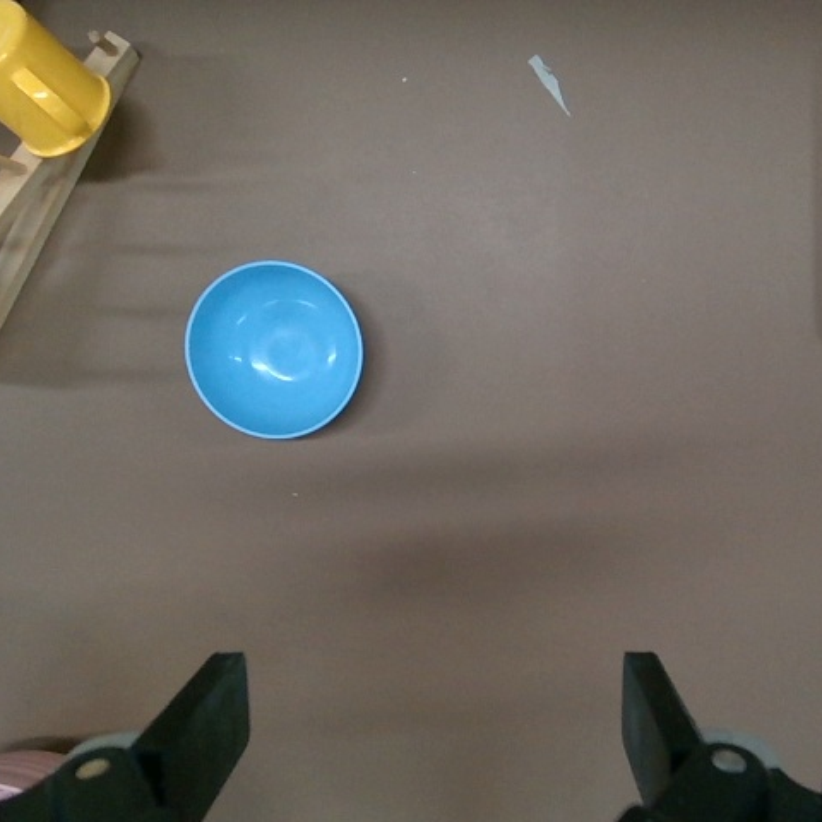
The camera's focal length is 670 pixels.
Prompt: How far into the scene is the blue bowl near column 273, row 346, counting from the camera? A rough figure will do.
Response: approx. 54 cm

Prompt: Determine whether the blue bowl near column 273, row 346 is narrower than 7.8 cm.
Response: no

